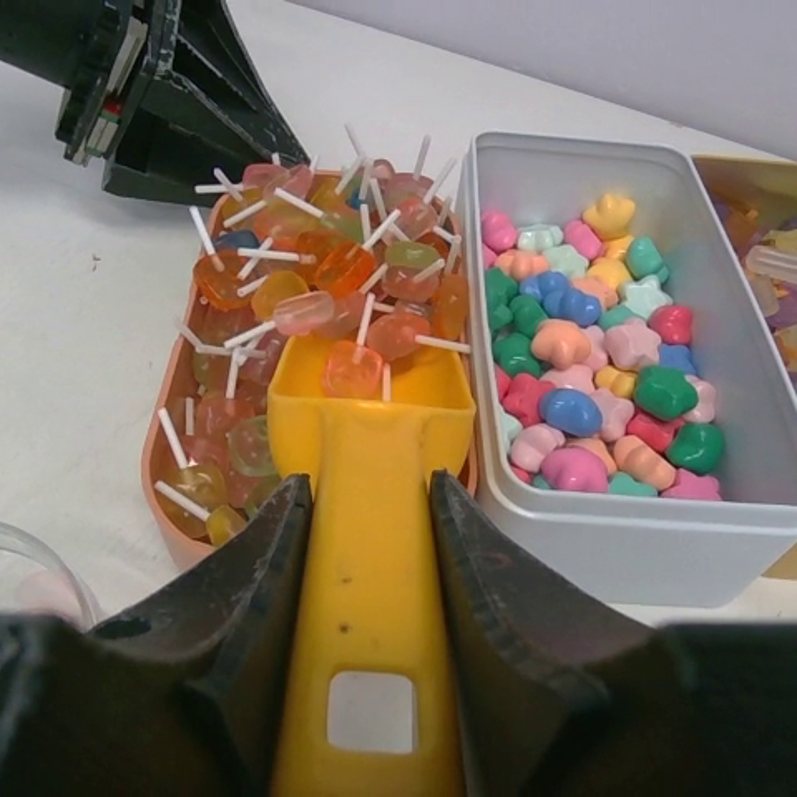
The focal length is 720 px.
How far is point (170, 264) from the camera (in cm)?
33.3
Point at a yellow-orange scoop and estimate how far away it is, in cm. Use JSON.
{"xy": [371, 447], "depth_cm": 13.8}
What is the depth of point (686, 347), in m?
0.29
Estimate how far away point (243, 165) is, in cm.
32.5
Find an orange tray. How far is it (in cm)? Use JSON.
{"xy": [175, 540], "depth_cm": 20.7}
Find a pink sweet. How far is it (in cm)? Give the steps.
Pixel: (572, 469)
Opposite edges: (540, 469), (605, 469)
Apparent size = 605 - 540 = 65 px
Real size: about 2.2 cm
Distance from the camera = focal length * real size / apparent size = 720 * 2.2 / 65 = 24.4 cm
